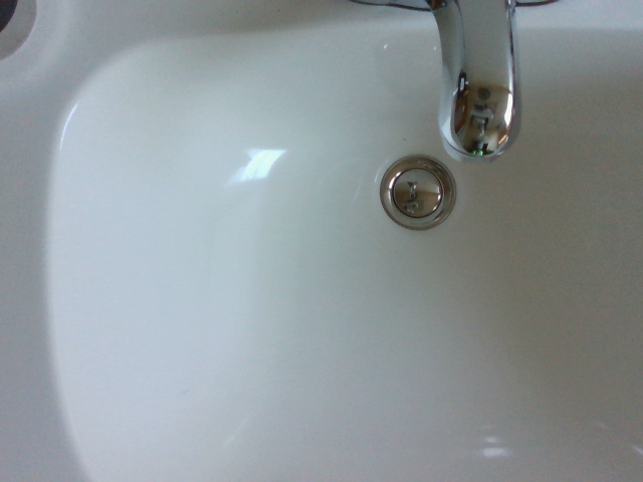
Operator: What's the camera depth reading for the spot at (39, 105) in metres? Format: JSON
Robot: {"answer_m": 0.327}
